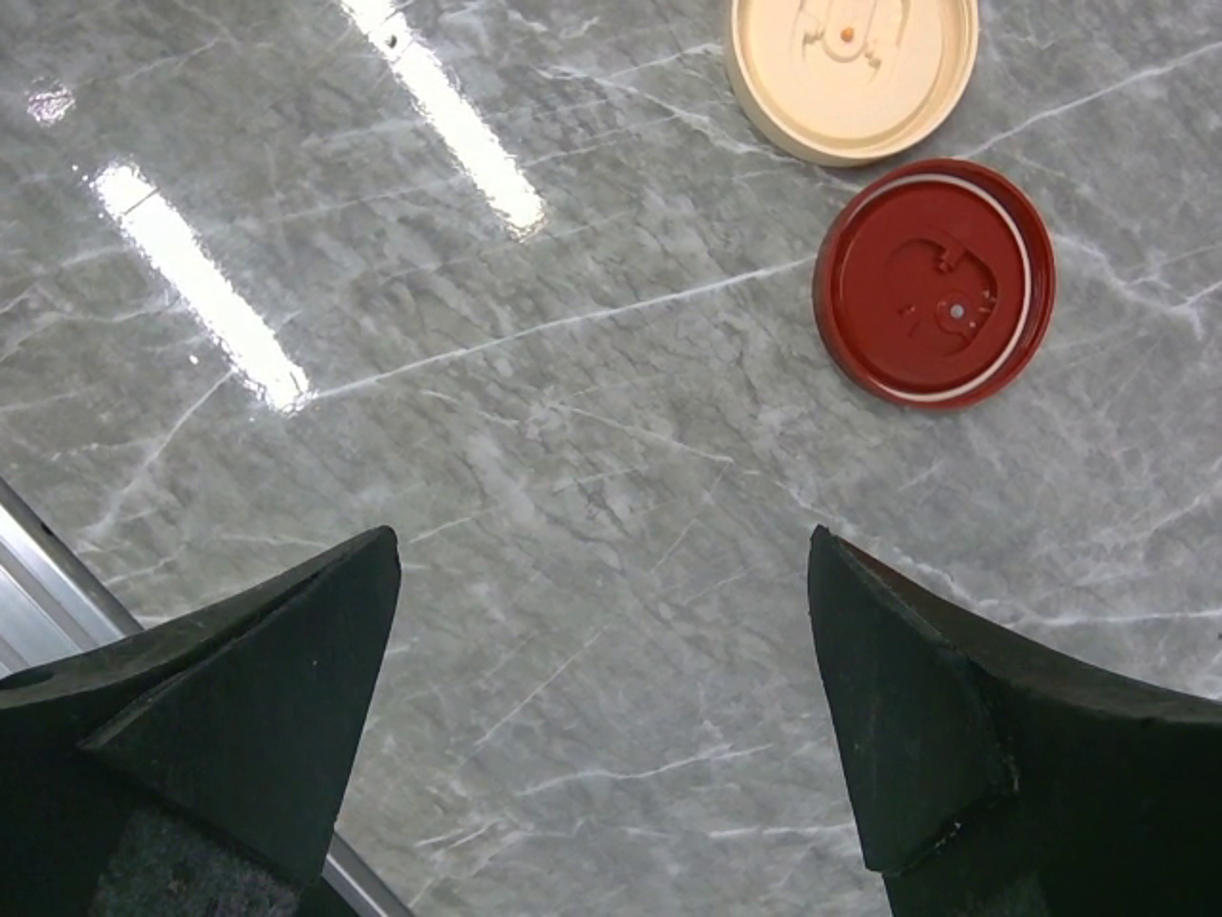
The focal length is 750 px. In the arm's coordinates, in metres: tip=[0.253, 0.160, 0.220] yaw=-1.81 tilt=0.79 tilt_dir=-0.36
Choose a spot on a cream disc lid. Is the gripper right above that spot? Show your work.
Cream disc lid: pixel (846, 81)
Spot straight below the gripper: (565, 453)
Error right in the image ≈ 0.133 m
Error up in the image ≈ 0.175 m
Image right, in the arm's axes = (cos(yaw), sin(yaw)) = (cos(-1.81), sin(-1.81)) = (-0.237, -0.972)
Image up, in the arm's axes = (-sin(yaw), cos(yaw)) = (0.972, -0.237)
Move = error right × image right + error up × image up = 0.133 × (-0.237, -0.972) + 0.175 × (0.972, -0.237) = (0.139, -0.171) m
New position = tip + move = (0.253, 0.160) + (0.139, -0.171) = (0.392, -0.011) m
Length of the move = √(0.139² + (-0.171)²) = 0.220 m
Lined up (within 0.02 m)? 0.220 ≥ 0.02, so no
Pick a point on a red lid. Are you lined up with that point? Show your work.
Red lid: pixel (936, 272)
Spot straight below the gripper: (565, 453)
Error right in the image ≈ 0.182 m
Error up in the image ≈ 0.087 m
Image right, in the arm's axes = (cos(yaw), sin(yaw)) = (cos(-1.81), sin(-1.81)) = (-0.237, -0.972)
Image up, in the arm's axes = (-sin(yaw), cos(yaw)) = (0.972, -0.237)
Move = error right × image right + error up × image up = 0.182 × (-0.237, -0.972) + 0.087 × (0.972, -0.237) = (0.041, -0.198) m
New position = tip + move = (0.253, 0.160) + (0.041, -0.198) = (0.294, -0.038) m
Length of the move = √(0.041² + (-0.198)²) = 0.202 m
Lined up (within 0.02 m)? 0.202 ≥ 0.02, so no
